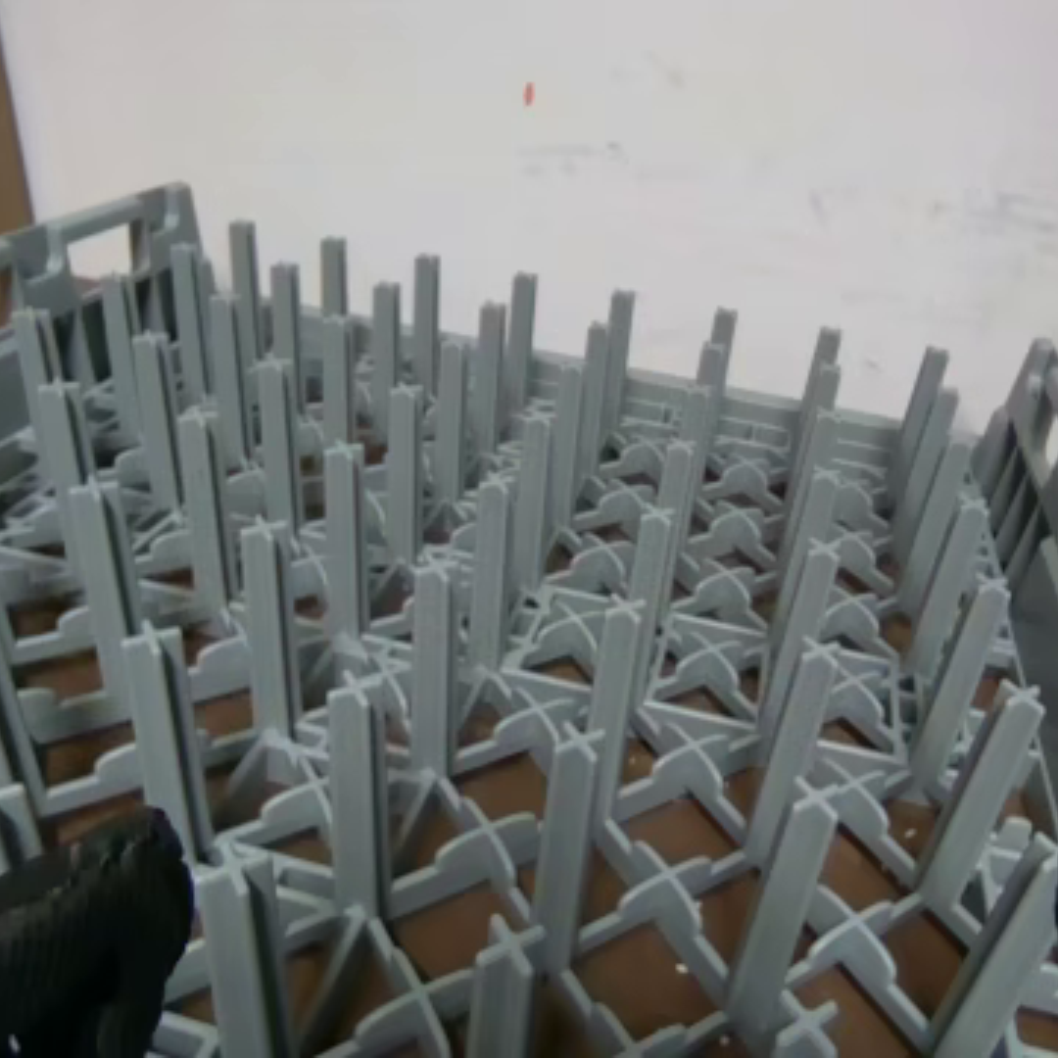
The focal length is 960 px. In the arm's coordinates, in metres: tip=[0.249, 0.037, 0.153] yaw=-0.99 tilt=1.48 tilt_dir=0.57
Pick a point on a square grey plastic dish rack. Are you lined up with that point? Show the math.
Square grey plastic dish rack: at (921, 630)
Spot straight below the gripper: below the image
Offset right in the image ≈ 0.142 m
Offset up in the image ≈ 0.242 m
Image right, in the arm's axes = (cos(yaw), sin(yaw)) = (cos(-0.99), sin(-0.99)) = (0.549, -0.836)
Image up, in the arm's axes = (-sin(yaw), cos(yaw)) = (0.836, 0.549)
Move = offset right * image right + offset up * image up = 0.142 * (0.549, -0.836) + 0.242 * (0.836, 0.549) = (0.280, 0.014) m
New position = tip + move = (0.249, 0.037) + (0.280, 0.014) = (0.529, 0.051) m
Distance to move = sqrt(0.280^2 + 0.014^2) = 0.280 m
Lined up (within 0.02 m)? 0.280 >= 0.02, so no
